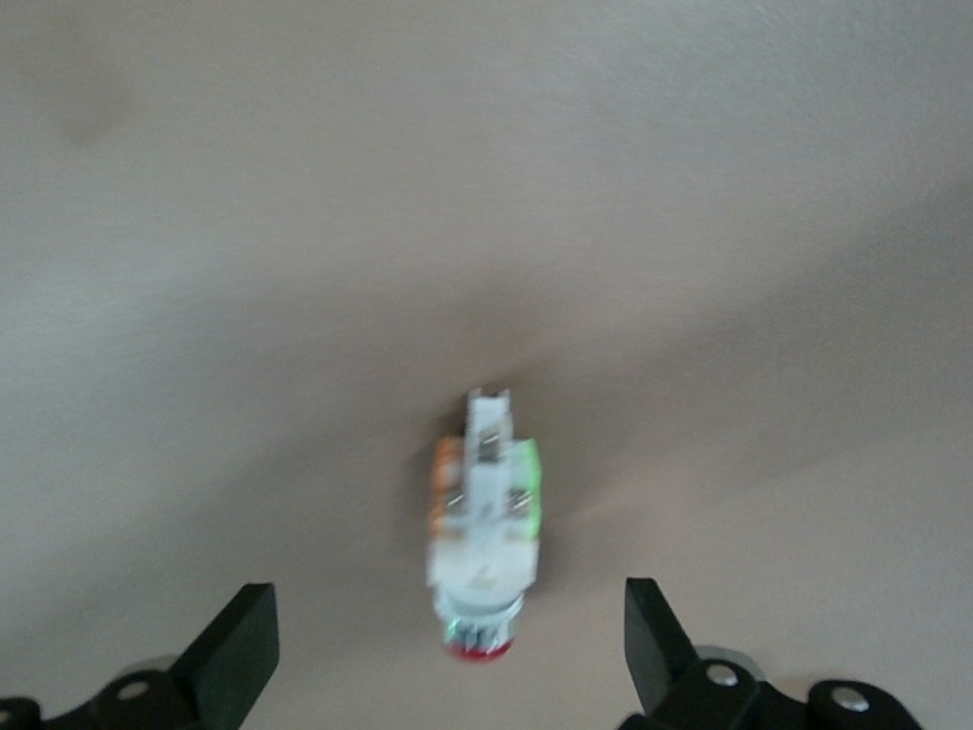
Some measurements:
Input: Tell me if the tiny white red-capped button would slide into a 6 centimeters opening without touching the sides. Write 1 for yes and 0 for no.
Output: 1
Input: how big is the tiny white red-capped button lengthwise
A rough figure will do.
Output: 8 centimeters.
